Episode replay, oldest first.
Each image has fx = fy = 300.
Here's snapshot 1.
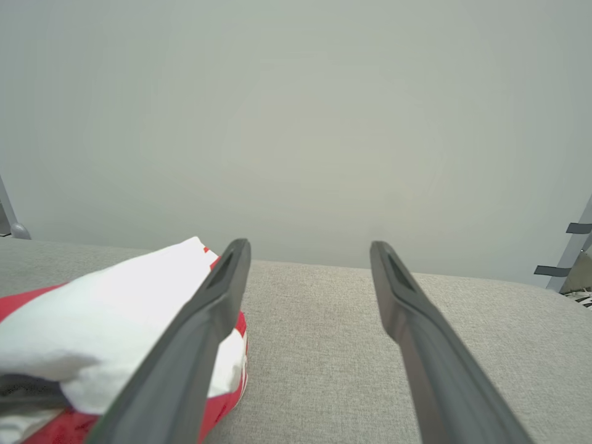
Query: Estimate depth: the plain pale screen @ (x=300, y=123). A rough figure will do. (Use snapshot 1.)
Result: 51 centimetres.
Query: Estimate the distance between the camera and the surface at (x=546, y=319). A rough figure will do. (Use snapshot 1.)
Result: 33 centimetres.
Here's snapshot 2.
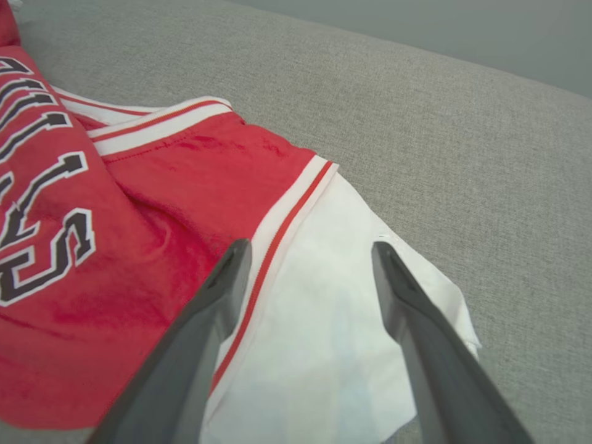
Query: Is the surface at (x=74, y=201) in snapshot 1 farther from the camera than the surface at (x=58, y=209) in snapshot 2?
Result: Yes.
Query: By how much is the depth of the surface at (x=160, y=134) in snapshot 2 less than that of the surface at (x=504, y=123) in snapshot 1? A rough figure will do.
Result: 29 centimetres.
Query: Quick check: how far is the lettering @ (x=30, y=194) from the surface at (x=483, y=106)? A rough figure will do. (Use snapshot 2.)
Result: 31 centimetres.
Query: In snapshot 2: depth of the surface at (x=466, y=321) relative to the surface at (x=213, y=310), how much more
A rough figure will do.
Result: 7 centimetres.
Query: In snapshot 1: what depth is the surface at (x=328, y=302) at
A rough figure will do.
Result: 33 centimetres.
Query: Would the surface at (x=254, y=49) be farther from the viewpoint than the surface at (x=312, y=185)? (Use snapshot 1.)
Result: No.
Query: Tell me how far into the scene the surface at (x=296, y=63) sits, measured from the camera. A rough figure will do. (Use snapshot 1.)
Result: 47 centimetres.
